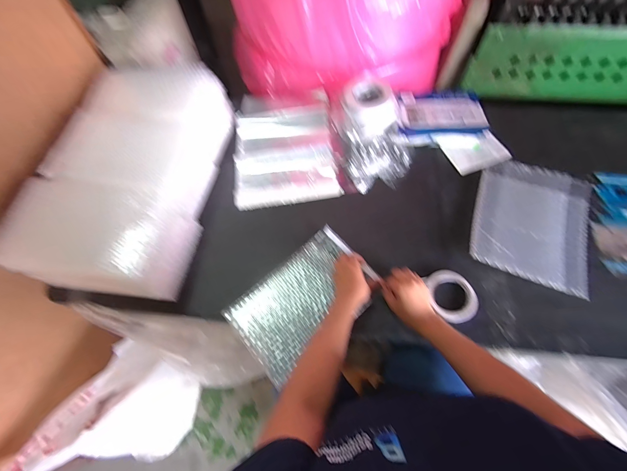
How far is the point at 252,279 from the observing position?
722 mm

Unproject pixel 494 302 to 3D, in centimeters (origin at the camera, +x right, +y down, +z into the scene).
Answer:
(37.8, 14.0, 58.4)

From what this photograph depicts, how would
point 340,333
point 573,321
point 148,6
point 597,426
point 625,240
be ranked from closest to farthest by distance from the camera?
point 340,333, point 573,321, point 625,240, point 597,426, point 148,6

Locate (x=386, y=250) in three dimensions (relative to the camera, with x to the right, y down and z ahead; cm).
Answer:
(18.0, 3.6, 68.7)

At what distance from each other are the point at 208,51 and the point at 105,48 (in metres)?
0.81

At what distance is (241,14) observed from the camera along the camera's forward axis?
809 millimetres

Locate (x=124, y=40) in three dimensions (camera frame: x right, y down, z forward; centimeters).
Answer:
(-56.2, -58.1, 83.9)

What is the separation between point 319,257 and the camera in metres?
0.65

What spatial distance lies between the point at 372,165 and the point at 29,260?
2.475 feet

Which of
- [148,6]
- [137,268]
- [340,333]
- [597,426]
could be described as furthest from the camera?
[148,6]

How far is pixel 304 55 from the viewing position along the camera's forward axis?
77.6 cm

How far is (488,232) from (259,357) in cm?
56.5

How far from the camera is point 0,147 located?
63.0cm

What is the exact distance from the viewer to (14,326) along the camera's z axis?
2.344 feet

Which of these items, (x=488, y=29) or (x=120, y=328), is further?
(x=488, y=29)

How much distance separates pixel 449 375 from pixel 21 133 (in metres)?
1.07

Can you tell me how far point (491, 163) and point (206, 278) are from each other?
0.78 meters

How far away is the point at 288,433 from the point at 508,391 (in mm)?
316

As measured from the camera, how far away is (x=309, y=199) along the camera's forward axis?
71.5 centimetres

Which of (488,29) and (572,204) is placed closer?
(572,204)

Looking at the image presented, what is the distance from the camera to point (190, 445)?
1115 millimetres

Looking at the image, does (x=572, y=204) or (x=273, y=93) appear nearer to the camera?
(x=572, y=204)

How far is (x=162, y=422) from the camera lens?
3.618ft
